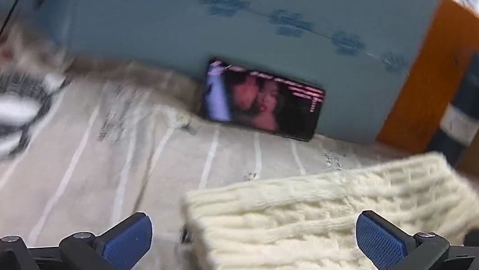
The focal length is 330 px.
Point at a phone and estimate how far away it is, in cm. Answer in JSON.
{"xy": [252, 98], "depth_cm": 41.1}
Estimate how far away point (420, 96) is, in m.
0.512
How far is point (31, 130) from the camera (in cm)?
24.5
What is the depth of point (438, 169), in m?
0.230
